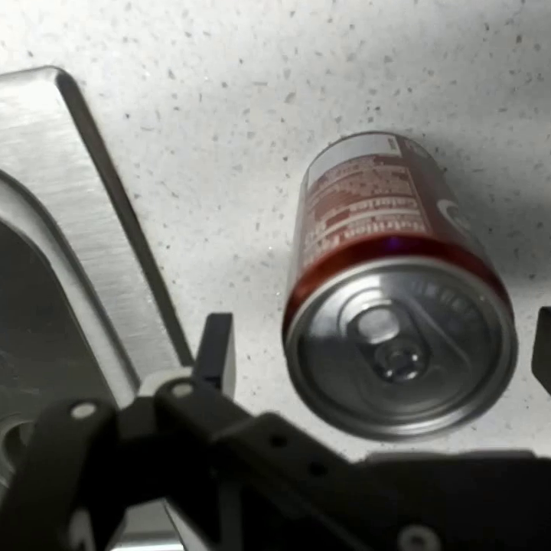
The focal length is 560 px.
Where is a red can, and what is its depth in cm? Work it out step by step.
Position in the image: (399, 331)
Endpoints: (286, 305), (490, 263)
Span in the image = √((490 − 286)² + (305 − 263)²) = 208 px
Actual span ≈ 4.7 cm
Distance = focal length × actual span / span in the image = 560 × 4.7 / 208 = 12.7 cm
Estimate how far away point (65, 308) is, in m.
0.27
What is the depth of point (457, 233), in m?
0.14
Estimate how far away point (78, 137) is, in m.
0.22
